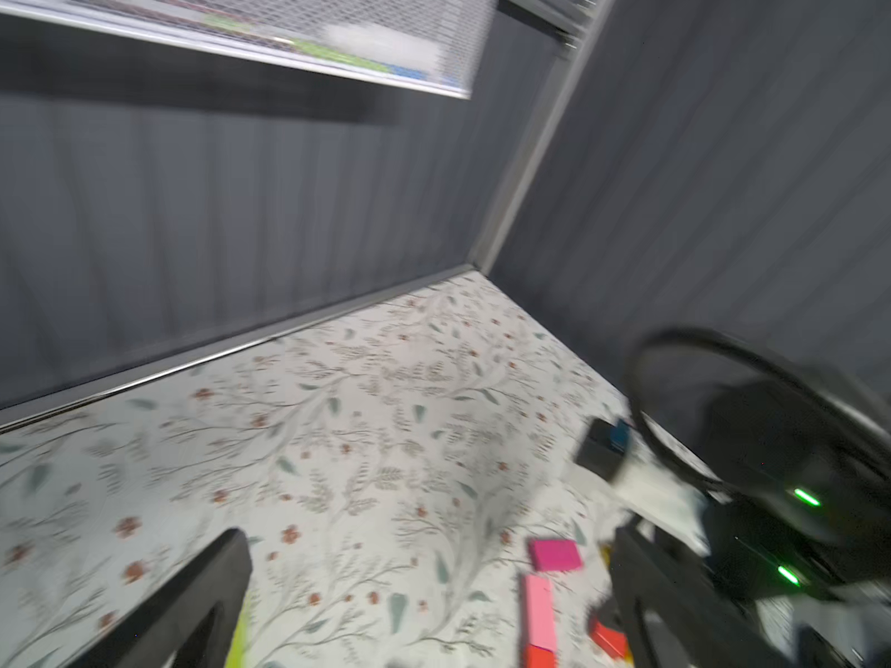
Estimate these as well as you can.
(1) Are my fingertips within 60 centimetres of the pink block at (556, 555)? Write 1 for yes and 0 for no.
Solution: 1
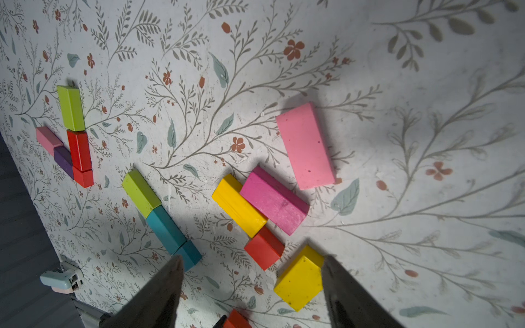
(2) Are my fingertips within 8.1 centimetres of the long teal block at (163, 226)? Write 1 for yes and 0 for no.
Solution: 0
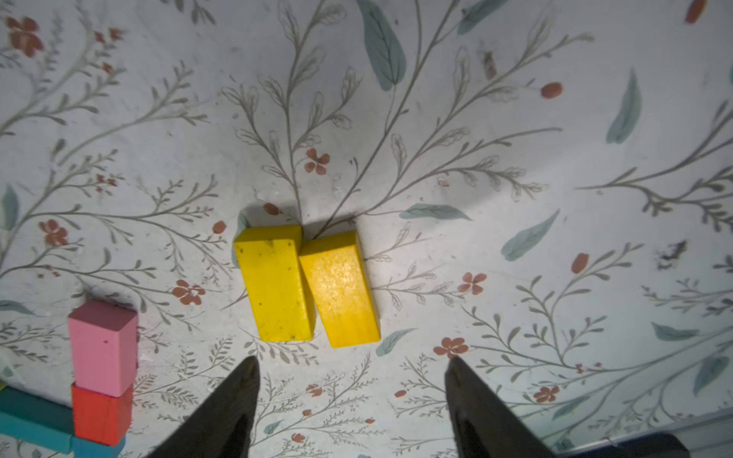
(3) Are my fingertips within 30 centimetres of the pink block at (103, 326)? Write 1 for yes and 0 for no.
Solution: 1
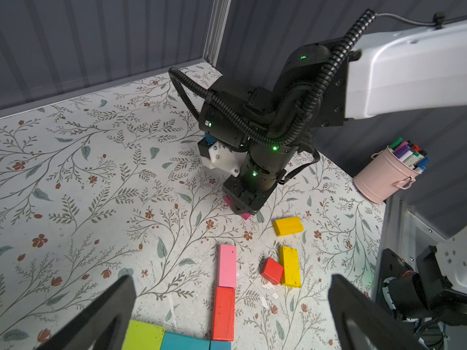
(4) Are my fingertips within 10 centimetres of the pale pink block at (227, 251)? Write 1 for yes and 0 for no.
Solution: 0
